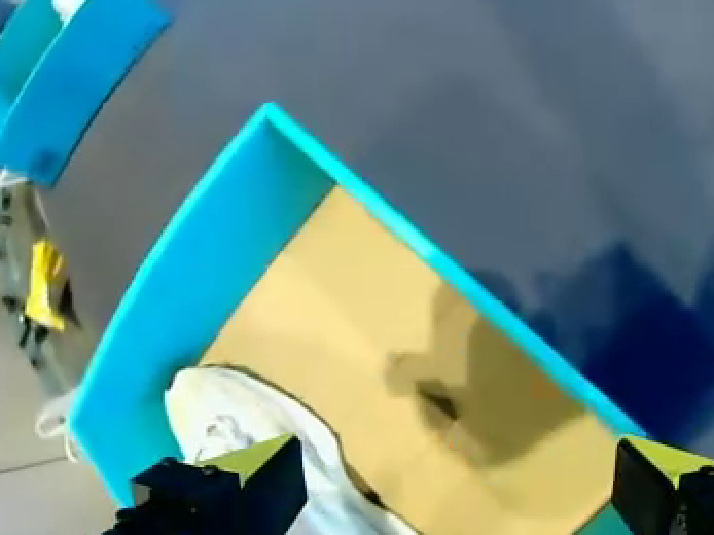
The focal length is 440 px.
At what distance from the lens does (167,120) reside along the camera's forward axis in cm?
47.9

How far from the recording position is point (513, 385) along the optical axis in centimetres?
31.4

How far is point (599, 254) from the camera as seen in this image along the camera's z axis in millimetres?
309

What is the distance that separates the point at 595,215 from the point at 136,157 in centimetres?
51.5

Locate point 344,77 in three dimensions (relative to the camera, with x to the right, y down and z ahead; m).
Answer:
(-0.020, -0.187, 0.404)

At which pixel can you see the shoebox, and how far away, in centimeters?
(177, 287), 30.7 centimeters

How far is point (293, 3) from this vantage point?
447 millimetres

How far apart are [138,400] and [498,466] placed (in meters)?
0.322

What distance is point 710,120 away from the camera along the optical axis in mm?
285

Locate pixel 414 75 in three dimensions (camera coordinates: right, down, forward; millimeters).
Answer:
(47, -182, 381)

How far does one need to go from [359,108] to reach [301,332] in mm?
211

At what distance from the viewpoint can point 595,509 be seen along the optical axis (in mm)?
277

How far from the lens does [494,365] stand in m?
0.321

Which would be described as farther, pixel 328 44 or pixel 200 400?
pixel 328 44

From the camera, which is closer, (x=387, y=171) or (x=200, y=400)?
(x=200, y=400)

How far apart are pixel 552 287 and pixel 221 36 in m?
0.478

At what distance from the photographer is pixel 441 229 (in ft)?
1.157

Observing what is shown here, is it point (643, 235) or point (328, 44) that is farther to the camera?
point (328, 44)
